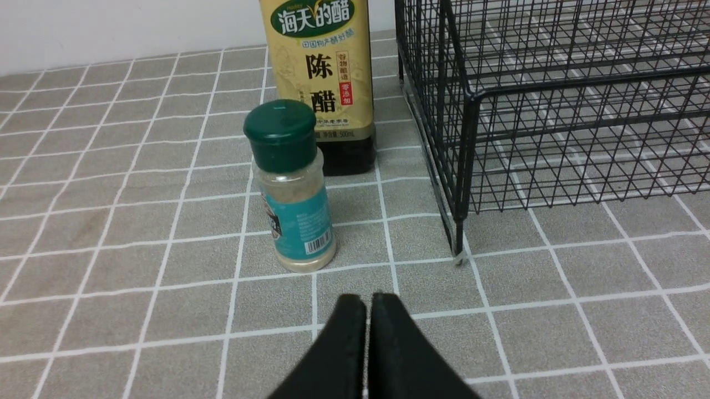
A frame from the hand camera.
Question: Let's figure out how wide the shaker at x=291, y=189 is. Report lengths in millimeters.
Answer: 33 mm

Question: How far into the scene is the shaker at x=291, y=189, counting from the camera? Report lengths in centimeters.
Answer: 25.5 cm

